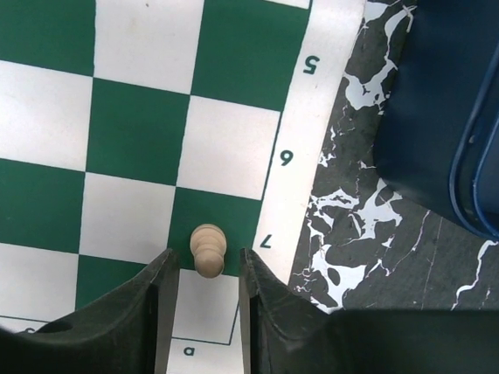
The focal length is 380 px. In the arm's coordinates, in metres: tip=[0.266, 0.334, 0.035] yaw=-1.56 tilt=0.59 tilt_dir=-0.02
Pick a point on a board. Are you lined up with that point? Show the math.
Board: at (79, 126)
Going straight down, the gripper lands at: (206, 258)
Gap right in the image ~ -0.048 m
Gap up in the image ~ 0.051 m
Image right, in the arm's axes = (cos(yaw), sin(yaw)) = (cos(-1.56), sin(-1.56)) = (0.011, -1.000)
Image up, in the arm's axes = (-sin(yaw), cos(yaw)) = (1.000, 0.011)
Move = gap right * image right + gap up * image up = -0.048 * (0.011, -1.000) + 0.051 * (1.000, 0.011) = (0.050, 0.049) m
New position = tip + move = (0.266, 0.334) + (0.050, 0.049) = (0.316, 0.383) m
Distance to move = sqrt(0.050**2 + 0.049**2) = 0.070 m
Lined up (within 0.02 m)? 0.070 >= 0.02, so no
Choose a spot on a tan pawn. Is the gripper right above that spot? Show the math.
Tan pawn: at (208, 236)
Going straight down, the gripper lands at: (206, 258)
Gap right in the image ~ 0.001 m
Gap up in the image ~ 0.006 m
Image right, in the arm's axes = (cos(yaw), sin(yaw)) = (cos(-1.56), sin(-1.56)) = (0.011, -1.000)
Image up, in the arm's axes = (-sin(yaw), cos(yaw)) = (1.000, 0.011)
Move = gap right * image right + gap up * image up = 0.001 * (0.011, -1.000) + 0.006 * (1.000, 0.011) = (0.006, -0.001) m
New position = tip + move = (0.266, 0.334) + (0.006, -0.001) = (0.272, 0.333) m
Distance to move = sqrt(0.006**2 + (-0.001)**2) = 0.006 m
Lined up (within 0.02 m)? 0.006 < 0.02, so yes
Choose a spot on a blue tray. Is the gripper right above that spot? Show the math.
Blue tray: at (468, 127)
Going straight down, the gripper lands at: (206, 258)
Gap right in the image ~ 0.075 m
Gap up in the image ~ 0.052 m
Image right, in the arm's axes = (cos(yaw), sin(yaw)) = (cos(-1.56), sin(-1.56)) = (0.011, -1.000)
Image up, in the arm's axes = (-sin(yaw), cos(yaw)) = (1.000, 0.011)
Move = gap right * image right + gap up * image up = 0.075 * (0.011, -1.000) + 0.052 * (1.000, 0.011) = (0.053, -0.074) m
New position = tip + move = (0.266, 0.334) + (0.053, -0.074) = (0.319, 0.260) m
Distance to move = sqrt(0.053**2 + (-0.074)**2) = 0.091 m
Lined up (within 0.02 m)? 0.091 >= 0.02, so no
